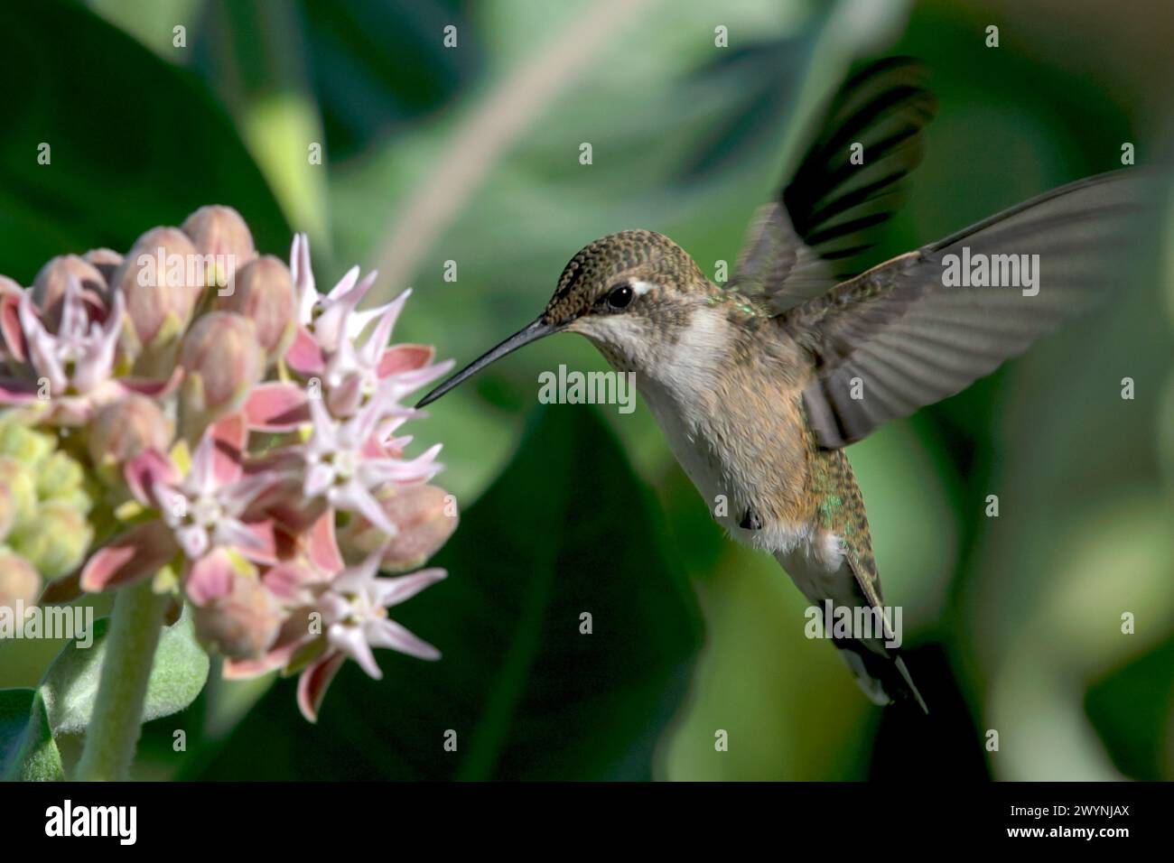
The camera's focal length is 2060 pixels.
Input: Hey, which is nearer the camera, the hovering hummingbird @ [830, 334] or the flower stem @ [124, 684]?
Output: flower stem
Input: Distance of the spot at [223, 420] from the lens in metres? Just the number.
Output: 0.174
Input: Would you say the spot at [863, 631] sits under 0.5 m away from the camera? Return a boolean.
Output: true
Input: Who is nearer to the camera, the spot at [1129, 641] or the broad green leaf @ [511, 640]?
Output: broad green leaf @ [511, 640]
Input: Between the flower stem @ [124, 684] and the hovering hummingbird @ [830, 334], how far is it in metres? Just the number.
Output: 0.100
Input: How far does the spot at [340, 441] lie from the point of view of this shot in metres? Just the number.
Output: 0.175
